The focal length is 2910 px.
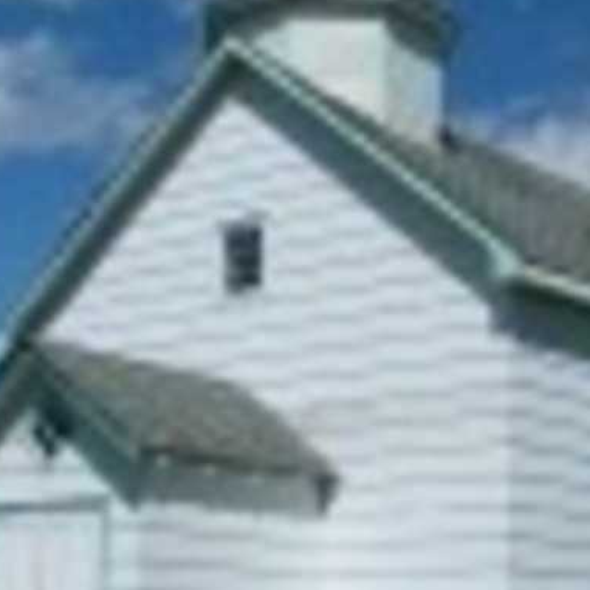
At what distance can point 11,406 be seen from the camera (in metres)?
26.7

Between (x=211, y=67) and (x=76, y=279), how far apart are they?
3011 mm

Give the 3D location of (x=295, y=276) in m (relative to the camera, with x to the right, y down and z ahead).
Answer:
(0.00, -0.18, 27.83)

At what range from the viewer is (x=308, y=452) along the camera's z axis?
88.9ft

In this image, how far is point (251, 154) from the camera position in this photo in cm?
2840

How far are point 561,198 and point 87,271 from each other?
17.7 feet

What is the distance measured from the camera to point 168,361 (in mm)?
28824

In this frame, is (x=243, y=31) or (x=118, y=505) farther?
(x=243, y=31)

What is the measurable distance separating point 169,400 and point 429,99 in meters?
5.60

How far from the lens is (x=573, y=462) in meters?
26.6

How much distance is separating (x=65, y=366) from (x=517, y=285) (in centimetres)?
407

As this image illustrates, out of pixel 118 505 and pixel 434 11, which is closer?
pixel 118 505

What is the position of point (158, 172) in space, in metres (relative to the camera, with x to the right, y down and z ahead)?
(-1.37, -1.23, 29.35)

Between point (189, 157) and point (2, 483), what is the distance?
4.15 m

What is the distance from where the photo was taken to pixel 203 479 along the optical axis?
84.3 feet

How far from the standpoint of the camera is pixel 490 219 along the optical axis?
84.8ft

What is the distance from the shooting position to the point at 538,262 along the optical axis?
25.8 meters

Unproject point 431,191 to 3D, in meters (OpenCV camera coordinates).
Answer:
(1.23, -0.93, 26.19)

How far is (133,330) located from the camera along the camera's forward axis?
29420 mm

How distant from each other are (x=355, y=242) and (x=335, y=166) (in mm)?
813
